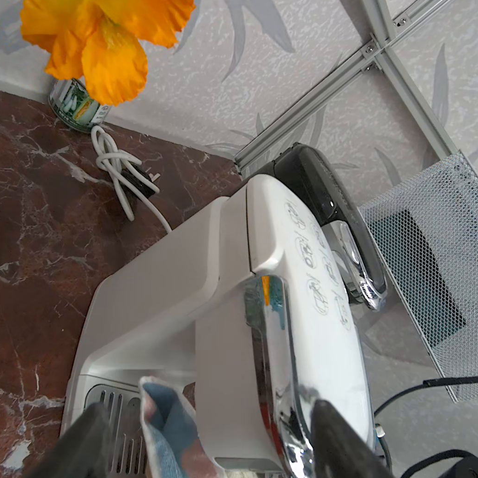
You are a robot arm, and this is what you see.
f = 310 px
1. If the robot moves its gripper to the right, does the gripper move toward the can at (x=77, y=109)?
no
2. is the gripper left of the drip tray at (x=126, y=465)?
no
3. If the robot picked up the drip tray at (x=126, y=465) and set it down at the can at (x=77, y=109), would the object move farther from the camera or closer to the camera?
farther
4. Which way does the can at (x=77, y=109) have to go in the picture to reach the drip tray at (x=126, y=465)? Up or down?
down
